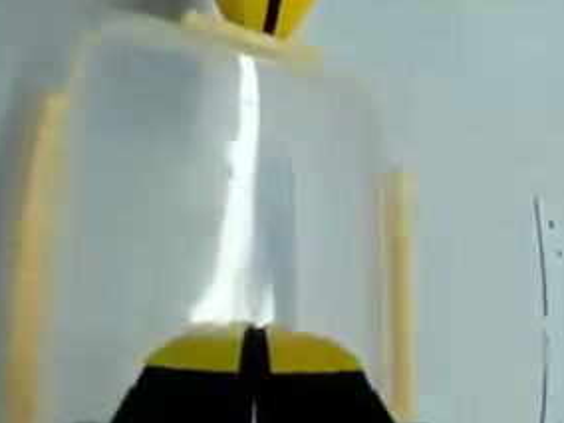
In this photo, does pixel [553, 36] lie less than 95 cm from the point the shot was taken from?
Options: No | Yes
Yes

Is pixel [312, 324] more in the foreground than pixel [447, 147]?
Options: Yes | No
Yes

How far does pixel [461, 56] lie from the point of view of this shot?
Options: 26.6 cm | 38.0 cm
38.0 cm

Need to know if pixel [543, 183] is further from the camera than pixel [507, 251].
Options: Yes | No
Yes

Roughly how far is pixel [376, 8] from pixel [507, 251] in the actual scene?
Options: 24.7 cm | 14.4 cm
24.7 cm

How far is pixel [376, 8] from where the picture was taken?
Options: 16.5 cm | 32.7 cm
32.7 cm

